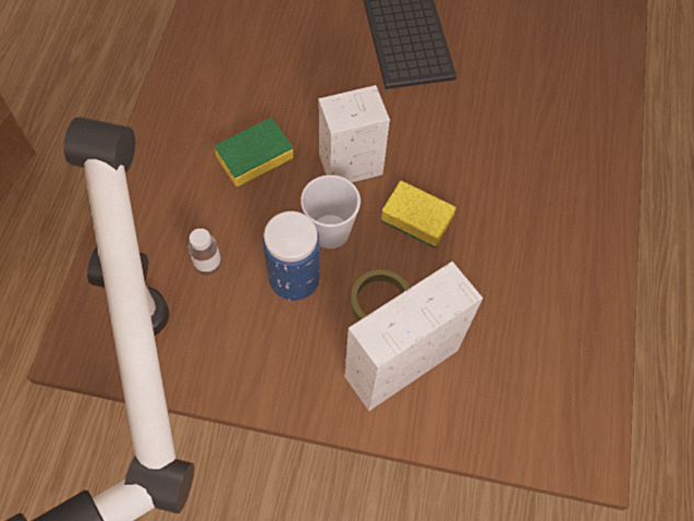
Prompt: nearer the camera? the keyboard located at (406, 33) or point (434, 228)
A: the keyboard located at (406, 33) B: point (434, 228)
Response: B

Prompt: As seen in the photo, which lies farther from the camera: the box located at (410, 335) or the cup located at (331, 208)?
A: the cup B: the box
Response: A

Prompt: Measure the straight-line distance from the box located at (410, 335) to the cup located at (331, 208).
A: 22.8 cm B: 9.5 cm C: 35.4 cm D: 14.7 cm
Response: C

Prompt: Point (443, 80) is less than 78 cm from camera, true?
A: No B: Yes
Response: A

